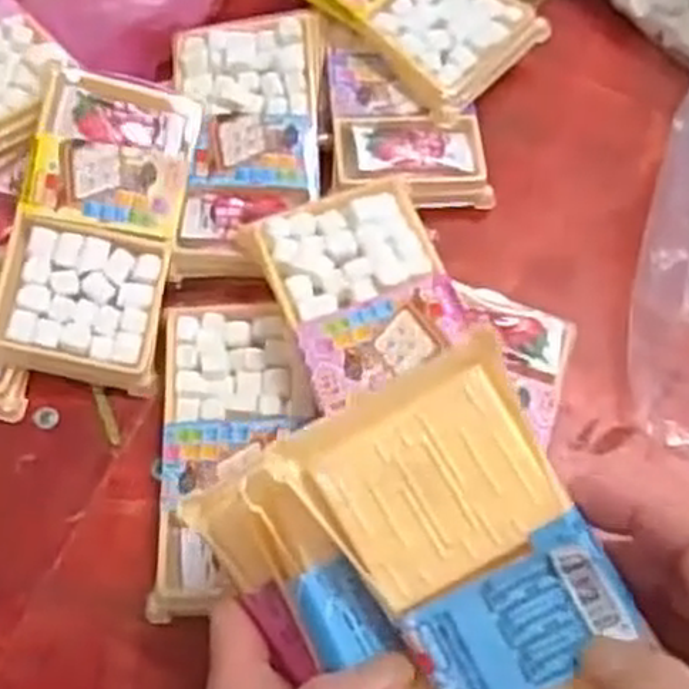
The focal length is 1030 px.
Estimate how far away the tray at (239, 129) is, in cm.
48.0
